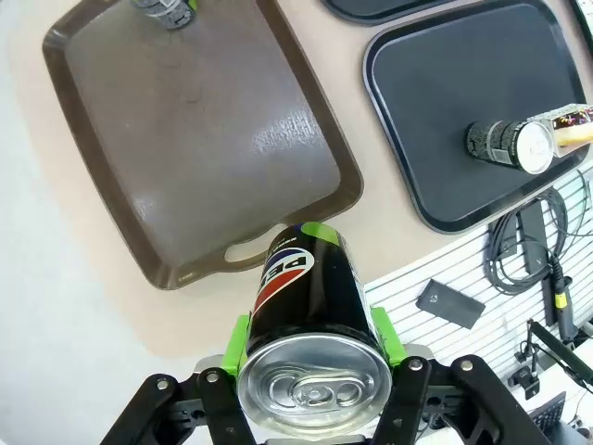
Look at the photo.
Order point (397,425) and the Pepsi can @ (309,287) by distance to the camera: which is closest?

point (397,425)

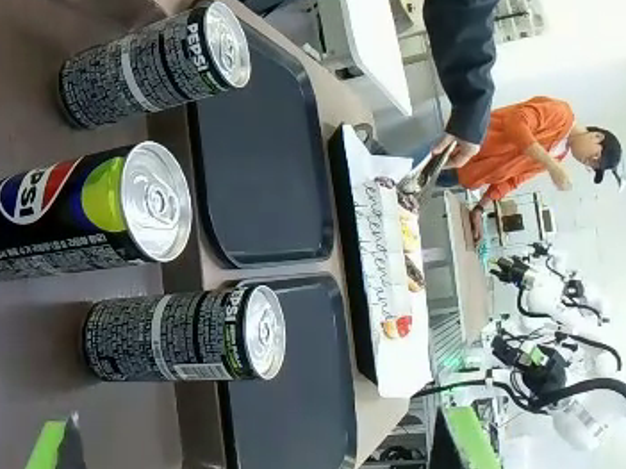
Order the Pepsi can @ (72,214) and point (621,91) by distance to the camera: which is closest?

Pepsi can @ (72,214)

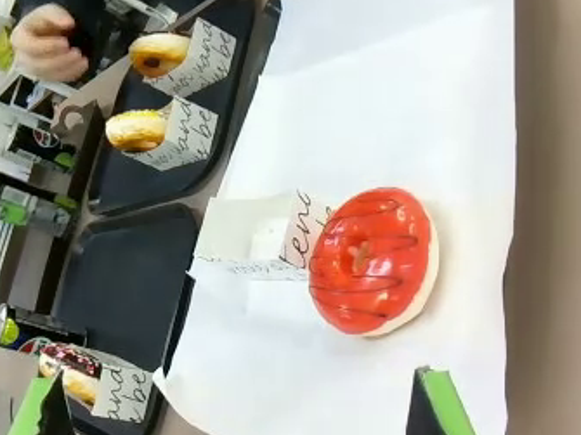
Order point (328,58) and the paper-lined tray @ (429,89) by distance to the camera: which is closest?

paper-lined tray @ (429,89)

